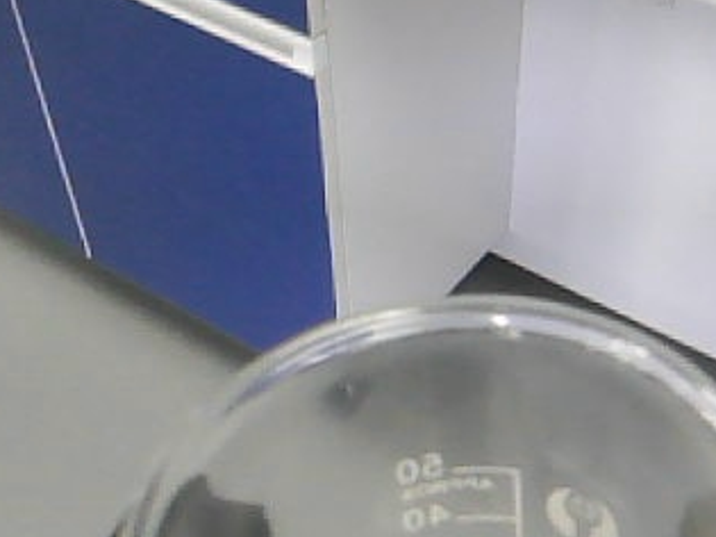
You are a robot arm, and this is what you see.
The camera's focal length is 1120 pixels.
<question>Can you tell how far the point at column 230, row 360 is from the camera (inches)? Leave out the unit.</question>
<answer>55</answer>
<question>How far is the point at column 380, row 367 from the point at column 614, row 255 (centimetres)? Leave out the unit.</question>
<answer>125</answer>
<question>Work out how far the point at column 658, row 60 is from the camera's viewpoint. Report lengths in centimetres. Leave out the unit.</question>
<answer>112</answer>
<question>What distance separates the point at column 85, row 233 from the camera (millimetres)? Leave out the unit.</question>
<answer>1376</answer>
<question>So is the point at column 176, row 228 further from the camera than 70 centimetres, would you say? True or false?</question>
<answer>true</answer>
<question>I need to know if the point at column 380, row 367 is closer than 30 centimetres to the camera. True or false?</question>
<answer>true</answer>
